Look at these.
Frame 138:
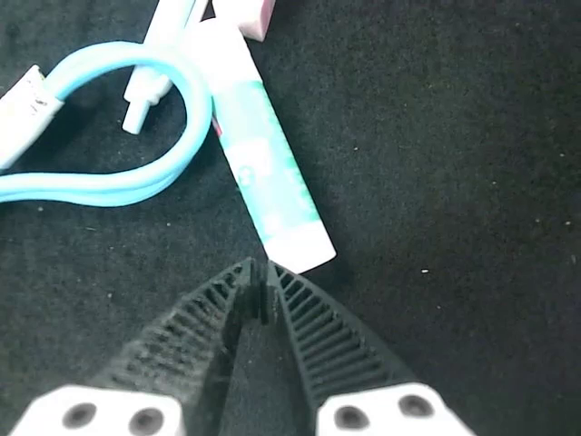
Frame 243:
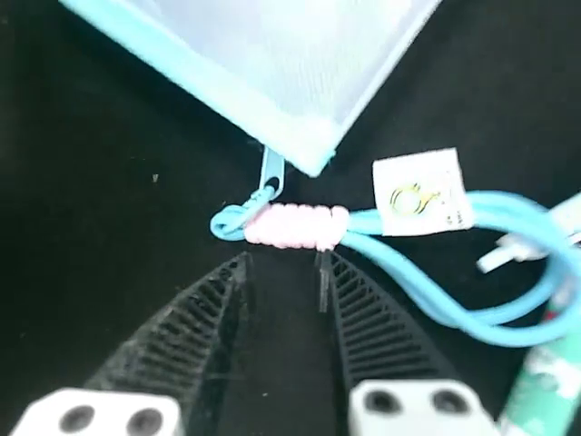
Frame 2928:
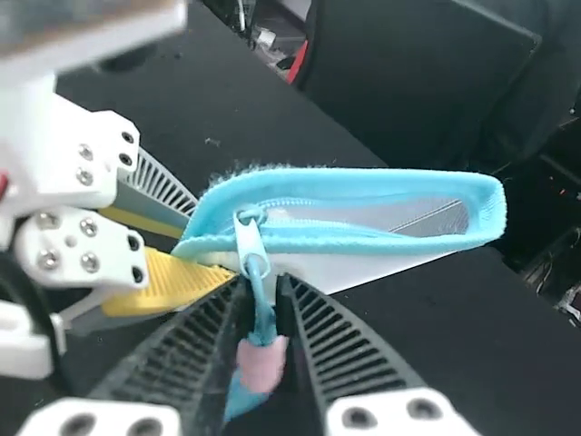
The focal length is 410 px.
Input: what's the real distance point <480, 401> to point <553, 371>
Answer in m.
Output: around 0.096 meters
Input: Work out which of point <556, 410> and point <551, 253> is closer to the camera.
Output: point <556, 410>
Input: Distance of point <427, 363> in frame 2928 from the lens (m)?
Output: around 0.331 meters
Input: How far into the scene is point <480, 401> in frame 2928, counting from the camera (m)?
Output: around 0.325 meters
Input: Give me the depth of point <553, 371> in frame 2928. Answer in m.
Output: around 0.369 meters
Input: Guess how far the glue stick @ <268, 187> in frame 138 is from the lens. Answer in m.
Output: around 0.142 meters
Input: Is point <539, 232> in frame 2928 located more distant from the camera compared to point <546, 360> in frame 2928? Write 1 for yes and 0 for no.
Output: 1
